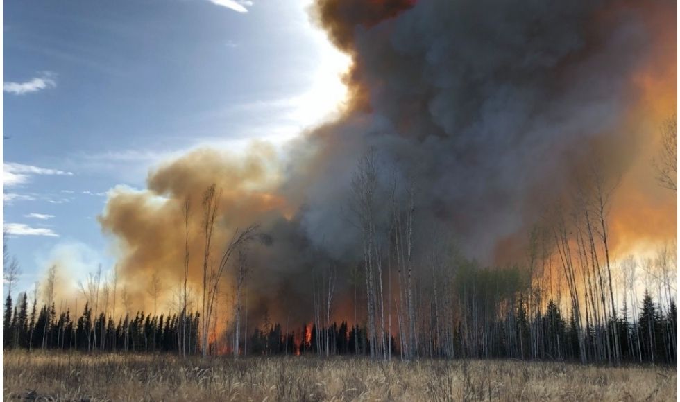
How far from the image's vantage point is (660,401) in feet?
28.3

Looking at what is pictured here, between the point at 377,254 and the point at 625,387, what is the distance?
14.8 m

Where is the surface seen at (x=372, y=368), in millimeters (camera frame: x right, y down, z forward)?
(960, 4881, 13375)

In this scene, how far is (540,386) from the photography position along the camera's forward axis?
31.1ft

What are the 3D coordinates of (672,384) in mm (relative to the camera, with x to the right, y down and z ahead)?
(8247, 4549, 11383)

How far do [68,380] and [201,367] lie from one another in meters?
3.41

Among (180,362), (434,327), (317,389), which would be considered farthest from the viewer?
(434,327)

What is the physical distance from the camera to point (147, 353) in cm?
2230

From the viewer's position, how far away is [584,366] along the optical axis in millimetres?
19000

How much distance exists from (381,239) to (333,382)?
25473 millimetres

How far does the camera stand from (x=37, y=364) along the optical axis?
41.7 ft

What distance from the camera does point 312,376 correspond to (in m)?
10.8

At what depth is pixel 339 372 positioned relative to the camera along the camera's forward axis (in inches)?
448

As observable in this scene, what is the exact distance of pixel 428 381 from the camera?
9.61 metres

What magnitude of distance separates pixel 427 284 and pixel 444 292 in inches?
231

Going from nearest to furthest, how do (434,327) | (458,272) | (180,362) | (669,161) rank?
1. (180,362)
2. (669,161)
3. (458,272)
4. (434,327)

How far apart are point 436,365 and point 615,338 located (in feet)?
39.5

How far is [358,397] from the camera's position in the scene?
803 centimetres

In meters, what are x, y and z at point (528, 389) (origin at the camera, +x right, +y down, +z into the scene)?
(3.80, 3.81, 9.26)

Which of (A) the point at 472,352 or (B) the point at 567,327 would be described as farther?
(B) the point at 567,327

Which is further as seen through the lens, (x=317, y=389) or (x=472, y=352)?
(x=472, y=352)

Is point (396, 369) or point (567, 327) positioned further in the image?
point (567, 327)

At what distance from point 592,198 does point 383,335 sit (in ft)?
46.4
